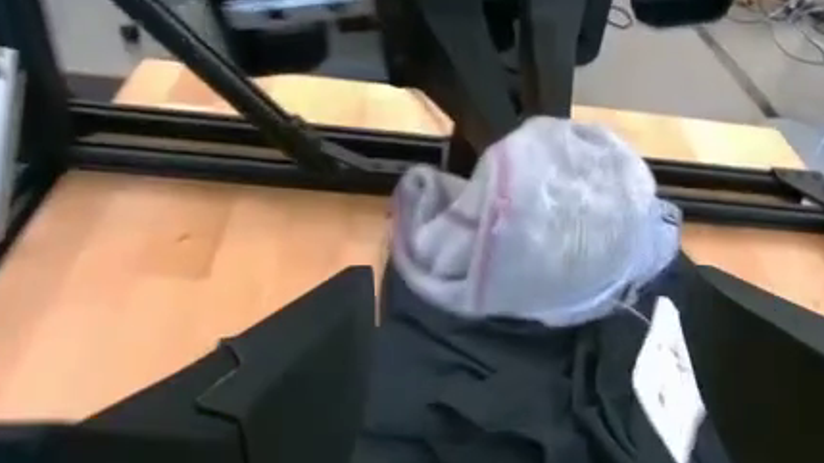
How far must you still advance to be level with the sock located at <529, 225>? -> ~3.4 cm
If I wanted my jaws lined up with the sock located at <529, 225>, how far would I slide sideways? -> 0.3 cm right
